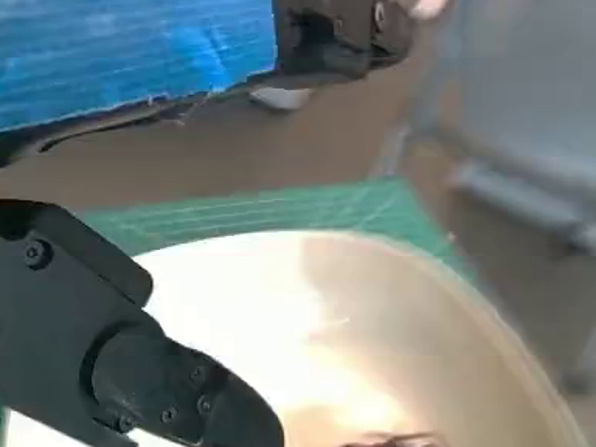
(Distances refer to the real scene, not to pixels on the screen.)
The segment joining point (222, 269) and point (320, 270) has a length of 5.9 cm.
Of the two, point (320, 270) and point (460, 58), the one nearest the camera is point (320, 270).
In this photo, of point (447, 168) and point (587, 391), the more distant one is point (447, 168).
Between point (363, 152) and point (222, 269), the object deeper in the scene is point (363, 152).
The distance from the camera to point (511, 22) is 100.2 cm.
